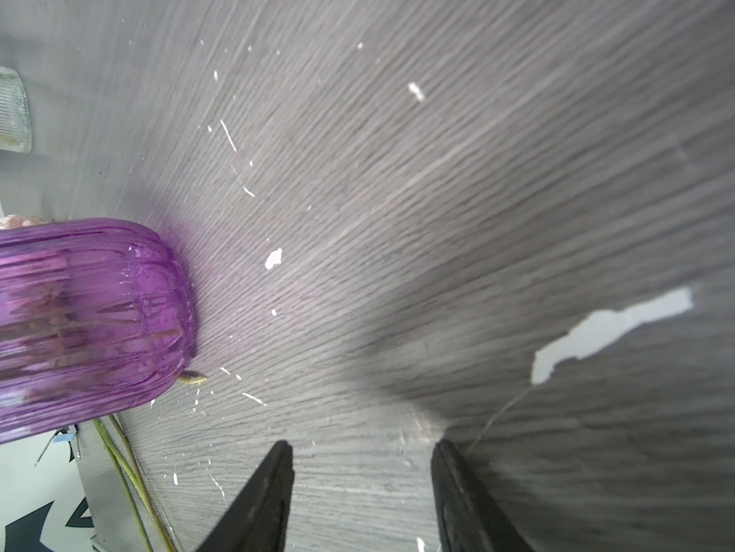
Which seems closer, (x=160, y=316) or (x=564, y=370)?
(x=564, y=370)

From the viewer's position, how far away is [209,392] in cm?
18.7

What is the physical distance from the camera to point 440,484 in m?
0.09

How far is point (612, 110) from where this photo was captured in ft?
0.20

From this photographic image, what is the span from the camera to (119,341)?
0.15m

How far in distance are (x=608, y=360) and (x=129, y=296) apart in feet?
0.62

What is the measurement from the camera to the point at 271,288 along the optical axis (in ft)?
0.44

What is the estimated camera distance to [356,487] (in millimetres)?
122

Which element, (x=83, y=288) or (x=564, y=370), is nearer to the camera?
(x=564, y=370)

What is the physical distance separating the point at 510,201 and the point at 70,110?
0.37 meters

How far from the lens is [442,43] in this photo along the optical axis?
78 millimetres

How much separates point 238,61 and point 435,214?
4.15 inches

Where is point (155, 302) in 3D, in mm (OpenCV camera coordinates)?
(-110, 13, 160)

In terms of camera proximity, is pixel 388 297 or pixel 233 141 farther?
pixel 233 141

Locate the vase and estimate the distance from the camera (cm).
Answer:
(62, 330), 13.7 cm

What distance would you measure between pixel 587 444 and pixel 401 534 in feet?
0.25

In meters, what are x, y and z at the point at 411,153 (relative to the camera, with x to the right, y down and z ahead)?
(0.012, -0.032, 0.087)

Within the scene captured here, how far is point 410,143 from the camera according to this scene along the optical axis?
0.286ft
